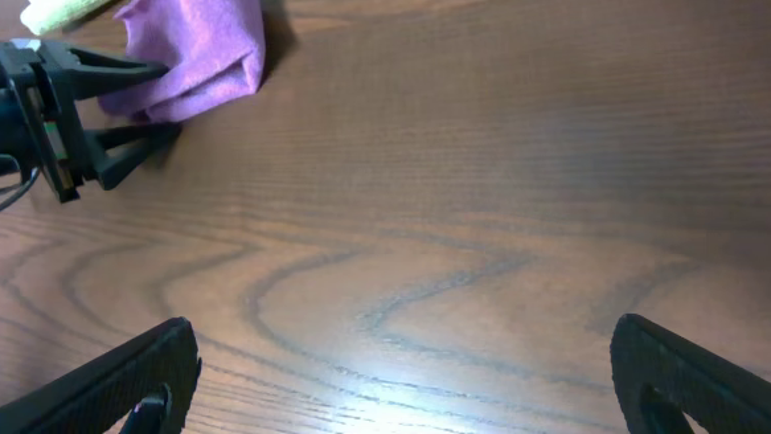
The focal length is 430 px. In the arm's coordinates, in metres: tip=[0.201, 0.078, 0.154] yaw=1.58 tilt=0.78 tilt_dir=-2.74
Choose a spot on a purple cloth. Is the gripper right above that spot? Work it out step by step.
Purple cloth: pixel (193, 16)
Spot straight below the gripper: (502, 331)
Error right in the image ≈ -0.214 m
Error up in the image ≈ 0.231 m
Image right, in the arm's axes = (cos(yaw), sin(yaw)) = (cos(1.58), sin(1.58)) = (-0.009, 1.000)
Image up, in the arm's axes = (-sin(yaw), cos(yaw)) = (-1.000, -0.009)
Move = error right × image right + error up × image up = -0.214 × (-0.009, 1.000) + 0.231 × (-1.000, -0.009) = (-0.229, -0.216) m
Target = tip + move = (0.201, 0.078) + (-0.229, -0.216) = (-0.028, -0.138) m
Length of the move = √((-0.229)² + (-0.216)²) = 0.315 m
Lined up (within 0.02 m)? 0.315 ≥ 0.02, so no
